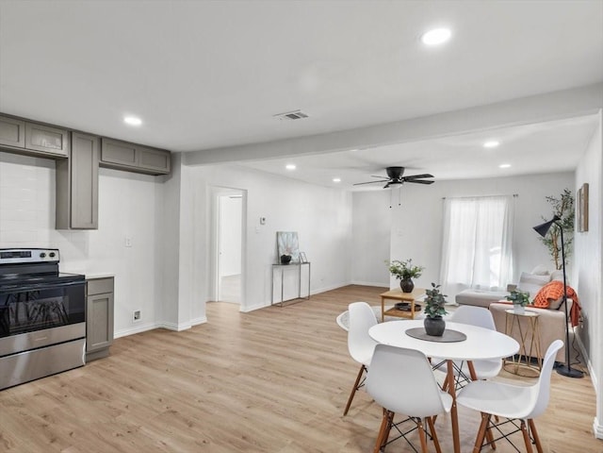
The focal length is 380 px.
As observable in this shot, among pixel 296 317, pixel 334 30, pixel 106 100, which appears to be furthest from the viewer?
pixel 296 317

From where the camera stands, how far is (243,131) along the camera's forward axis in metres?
4.18

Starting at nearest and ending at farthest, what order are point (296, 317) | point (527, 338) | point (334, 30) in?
point (334, 30), point (527, 338), point (296, 317)

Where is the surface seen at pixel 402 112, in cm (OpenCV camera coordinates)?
(91, -103, 345)

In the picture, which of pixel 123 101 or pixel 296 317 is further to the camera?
pixel 296 317

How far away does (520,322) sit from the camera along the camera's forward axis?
14.2ft

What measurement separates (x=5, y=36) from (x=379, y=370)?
2834 mm

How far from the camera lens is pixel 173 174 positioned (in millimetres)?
5441

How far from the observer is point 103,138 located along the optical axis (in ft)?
14.8

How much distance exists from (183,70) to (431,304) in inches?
92.5

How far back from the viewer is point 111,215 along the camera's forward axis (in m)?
4.95

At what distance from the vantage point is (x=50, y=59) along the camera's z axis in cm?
246

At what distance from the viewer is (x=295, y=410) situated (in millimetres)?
3068

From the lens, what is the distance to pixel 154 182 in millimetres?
5508

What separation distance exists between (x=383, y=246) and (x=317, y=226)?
214 centimetres

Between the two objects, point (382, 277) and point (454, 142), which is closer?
point (454, 142)

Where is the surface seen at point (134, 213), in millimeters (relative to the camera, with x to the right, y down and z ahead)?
(-2287, -174, 5227)

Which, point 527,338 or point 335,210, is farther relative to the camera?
point 335,210

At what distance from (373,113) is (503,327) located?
2.93 metres

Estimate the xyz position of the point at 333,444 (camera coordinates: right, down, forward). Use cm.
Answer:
(21, 146, 258)

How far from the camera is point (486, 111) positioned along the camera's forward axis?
322 cm

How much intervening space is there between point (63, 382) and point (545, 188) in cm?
779

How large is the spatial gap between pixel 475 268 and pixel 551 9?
638 centimetres
